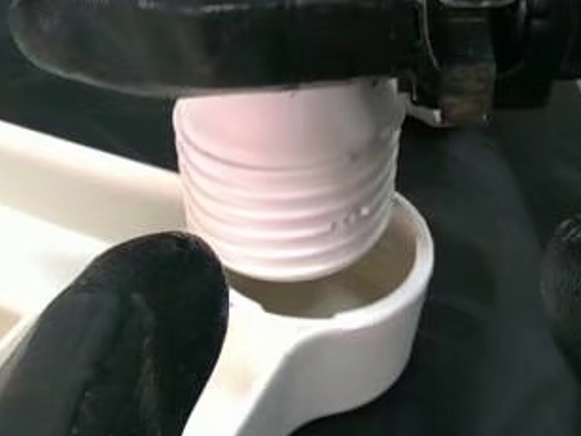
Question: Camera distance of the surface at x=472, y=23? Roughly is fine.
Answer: 112 mm.

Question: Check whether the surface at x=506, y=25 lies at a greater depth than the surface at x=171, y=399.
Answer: Yes.

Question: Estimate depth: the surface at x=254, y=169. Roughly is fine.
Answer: 159 mm.

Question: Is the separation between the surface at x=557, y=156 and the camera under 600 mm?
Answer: Yes.

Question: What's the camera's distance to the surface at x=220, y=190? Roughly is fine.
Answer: 166 mm.

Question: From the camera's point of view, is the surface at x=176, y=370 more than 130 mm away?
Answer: No.

